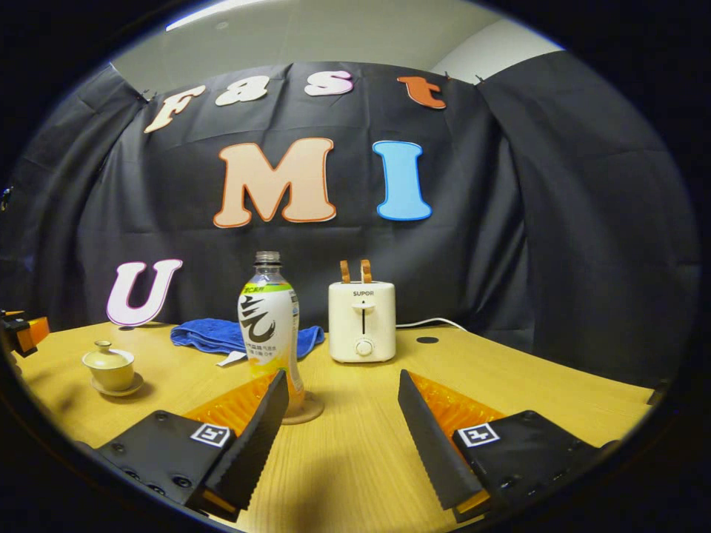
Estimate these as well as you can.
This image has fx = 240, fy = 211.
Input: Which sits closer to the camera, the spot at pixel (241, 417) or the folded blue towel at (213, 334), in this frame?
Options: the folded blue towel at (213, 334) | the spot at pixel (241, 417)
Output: the spot at pixel (241, 417)
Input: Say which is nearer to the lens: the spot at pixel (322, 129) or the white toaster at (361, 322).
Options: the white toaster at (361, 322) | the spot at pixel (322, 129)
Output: the white toaster at (361, 322)
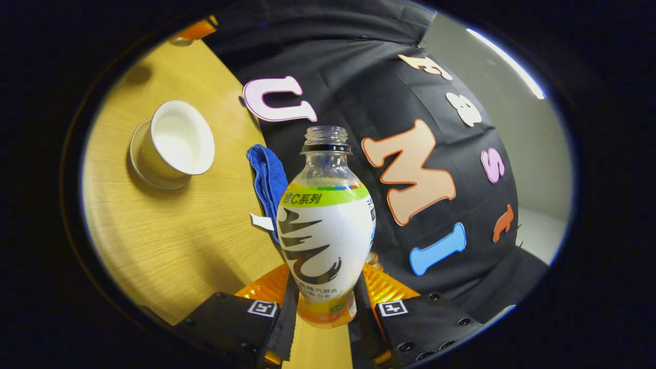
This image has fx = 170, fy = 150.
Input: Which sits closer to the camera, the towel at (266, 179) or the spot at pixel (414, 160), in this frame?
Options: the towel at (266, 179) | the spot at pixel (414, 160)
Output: the towel at (266, 179)
